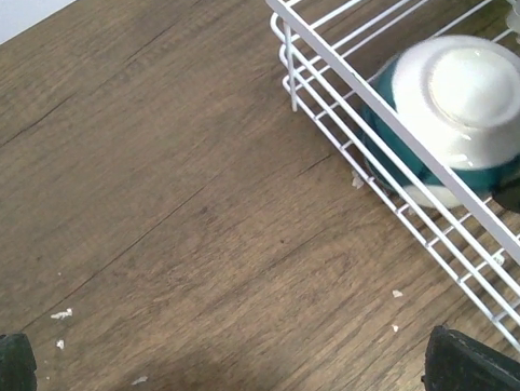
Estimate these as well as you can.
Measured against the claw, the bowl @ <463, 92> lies right.
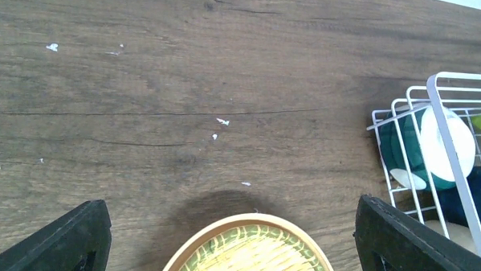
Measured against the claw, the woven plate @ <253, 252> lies right.
